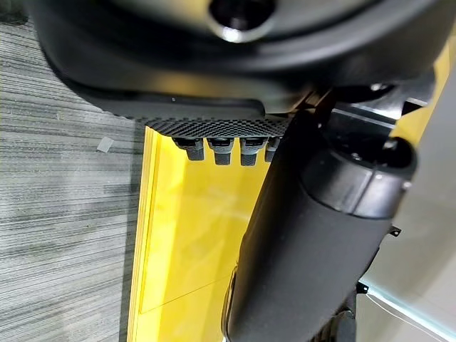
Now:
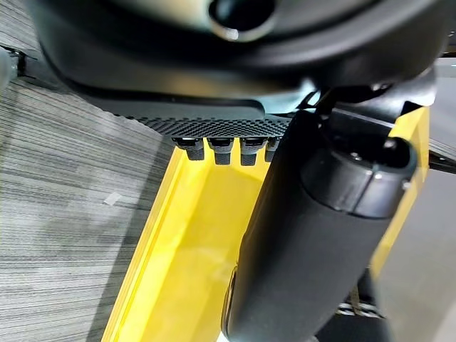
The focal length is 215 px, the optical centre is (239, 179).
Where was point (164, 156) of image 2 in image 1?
hidden
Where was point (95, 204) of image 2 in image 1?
[89, 152]
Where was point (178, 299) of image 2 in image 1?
[196, 234]
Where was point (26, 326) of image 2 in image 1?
[59, 278]
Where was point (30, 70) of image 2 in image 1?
out of view
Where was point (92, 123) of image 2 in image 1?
hidden
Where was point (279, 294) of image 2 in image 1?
on the gripper
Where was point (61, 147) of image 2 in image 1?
[31, 92]
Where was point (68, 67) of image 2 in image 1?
on the gripper
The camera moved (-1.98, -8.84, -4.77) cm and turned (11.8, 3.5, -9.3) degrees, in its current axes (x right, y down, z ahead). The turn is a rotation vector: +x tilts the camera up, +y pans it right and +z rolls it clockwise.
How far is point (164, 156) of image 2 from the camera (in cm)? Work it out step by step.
Match in image 1: hidden, so can't triangulate
Depth ≈ 66.9 cm
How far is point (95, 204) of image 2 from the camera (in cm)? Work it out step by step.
Match in image 1: (89, 152)
Lens distortion: small
Without the rotation = (89, 152) rotated by (-11.8, -3.5, 9.3) degrees = (74, 170)
Shift in y = 170 − 204 = -34 px
Pixels from centre = 170 − 179 = -9 px
Depth = (focal length × move down − pixels from centre × move ahead) / shift = (215 × (-8.84) − (-9) × (-4.77)) / (-34) = (-1900.6 − 42.93) / (-34) = -1943.53 / (-34) = 57.2 cm
